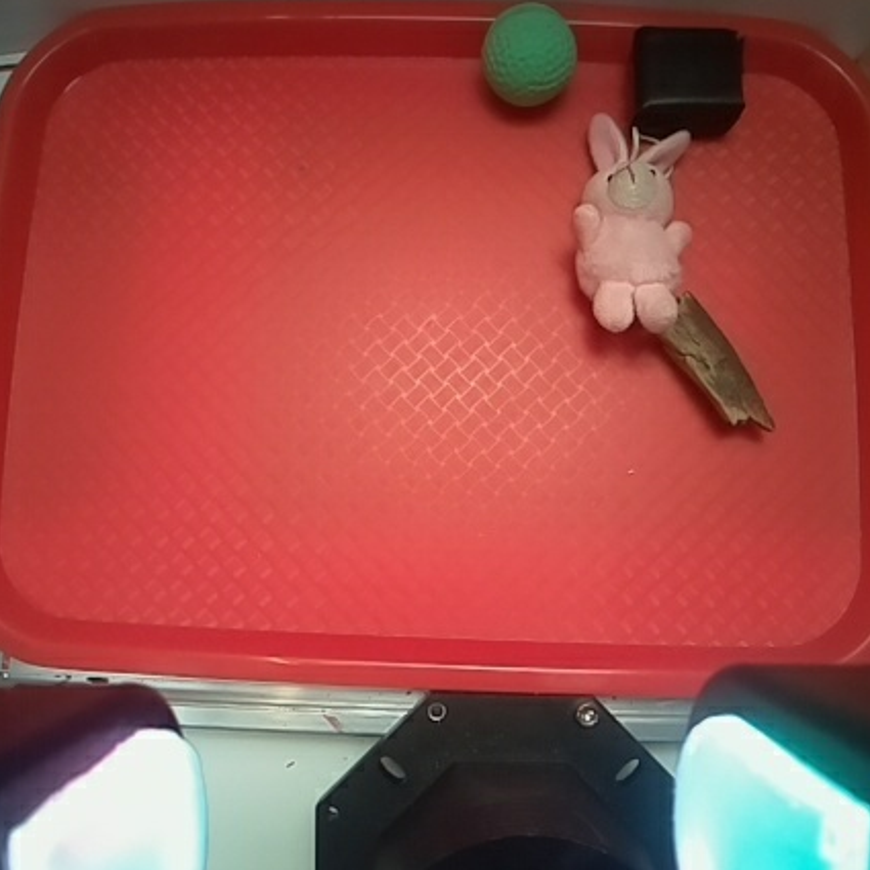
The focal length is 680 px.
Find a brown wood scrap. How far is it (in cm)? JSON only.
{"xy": [719, 363], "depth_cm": 27.1}
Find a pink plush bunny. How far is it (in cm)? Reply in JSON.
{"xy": [631, 226], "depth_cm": 26.3}
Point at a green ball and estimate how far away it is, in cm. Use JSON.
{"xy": [529, 54], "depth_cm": 27.6}
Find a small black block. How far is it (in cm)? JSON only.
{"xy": [690, 78], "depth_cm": 28.0}
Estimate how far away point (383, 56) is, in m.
0.310
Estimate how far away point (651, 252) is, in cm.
26.3
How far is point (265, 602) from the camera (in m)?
0.287
